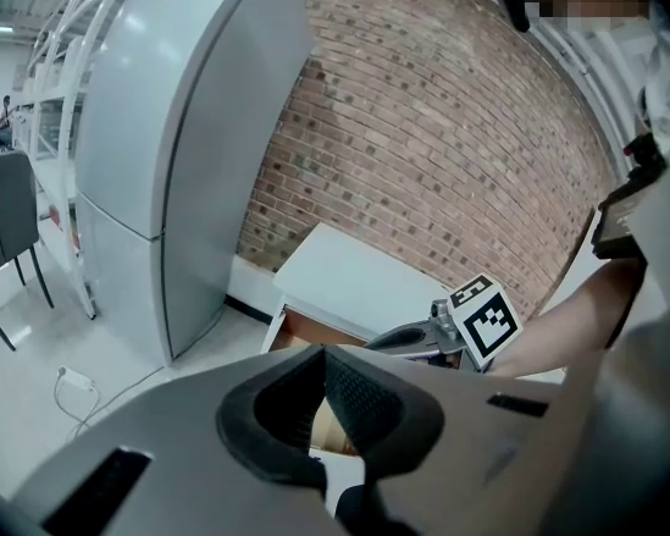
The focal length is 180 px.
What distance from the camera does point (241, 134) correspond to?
1.567ft

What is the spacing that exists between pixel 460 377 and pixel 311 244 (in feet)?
1.86

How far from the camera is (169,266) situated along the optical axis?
1.441 feet

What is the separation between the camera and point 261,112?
1.665 ft

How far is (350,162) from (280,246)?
0.56m

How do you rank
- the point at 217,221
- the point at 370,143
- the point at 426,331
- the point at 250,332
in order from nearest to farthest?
the point at 426,331 → the point at 217,221 → the point at 370,143 → the point at 250,332

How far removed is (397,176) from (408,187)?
0.246 ft

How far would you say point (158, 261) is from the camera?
1.252ft

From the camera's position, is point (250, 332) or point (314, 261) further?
point (250, 332)

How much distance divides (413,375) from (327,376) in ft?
0.16

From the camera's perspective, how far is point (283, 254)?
3.249 ft

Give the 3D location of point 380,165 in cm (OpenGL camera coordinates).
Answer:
(21.4, 47.1, -77.0)

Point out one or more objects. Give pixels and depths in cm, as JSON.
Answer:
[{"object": "rough red brick wall", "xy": [448, 149], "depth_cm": 71.1}]

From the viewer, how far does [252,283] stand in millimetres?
1044

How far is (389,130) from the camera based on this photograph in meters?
0.70

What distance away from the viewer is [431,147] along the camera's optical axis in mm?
715

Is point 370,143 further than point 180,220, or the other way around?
point 370,143

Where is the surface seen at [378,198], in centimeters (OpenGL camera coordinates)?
(21.3, 33.1, -83.7)
